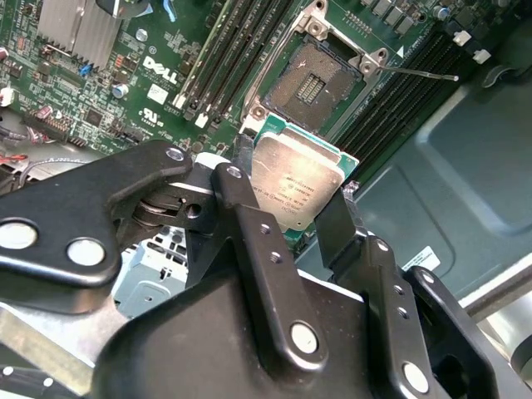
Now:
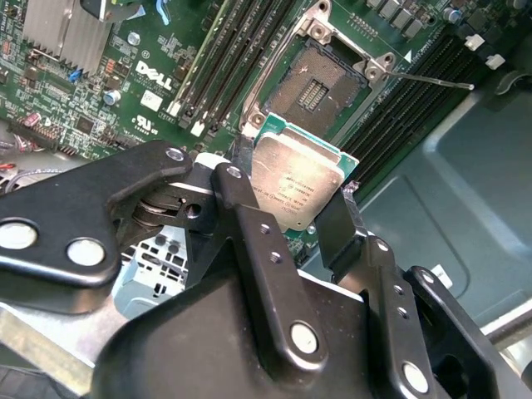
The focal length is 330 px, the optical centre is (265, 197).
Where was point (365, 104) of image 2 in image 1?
[360, 97]
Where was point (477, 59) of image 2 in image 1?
[465, 54]
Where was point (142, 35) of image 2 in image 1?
[149, 31]
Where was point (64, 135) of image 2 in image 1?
[74, 128]
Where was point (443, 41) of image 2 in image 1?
[433, 37]
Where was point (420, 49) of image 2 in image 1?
[411, 45]
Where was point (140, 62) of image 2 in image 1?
[148, 57]
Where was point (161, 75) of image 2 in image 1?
[167, 69]
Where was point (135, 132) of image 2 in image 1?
[141, 124]
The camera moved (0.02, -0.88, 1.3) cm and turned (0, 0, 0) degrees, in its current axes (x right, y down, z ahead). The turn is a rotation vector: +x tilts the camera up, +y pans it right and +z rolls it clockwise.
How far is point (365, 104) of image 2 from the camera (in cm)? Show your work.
Match in image 1: (360, 97)
Lens distortion: small
Corrected for the turn = (360, 97) rotated by (0, 0, 0) degrees = (360, 97)
Shift in y = 97 - 104 = -7 px, too small to triangulate
Depth by eye ≈ 23.6 cm
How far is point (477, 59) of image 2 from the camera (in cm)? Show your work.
Match in image 1: (465, 54)
Lens distortion: small
Corrected for the turn = (465, 54) rotated by (0, 0, 0) degrees = (465, 54)
Shift in x = 465 - 477 = -12 px
Pixels from centre = 465 - 265 = 200 px
Depth = (focal length * move right - pixels from centre * move ahead) / shift = (330 * 0.02 - 200 * 1.3) / (-12) = (6.6 - 260) / (-12) = -253.4 / (-12) = 21.1 cm
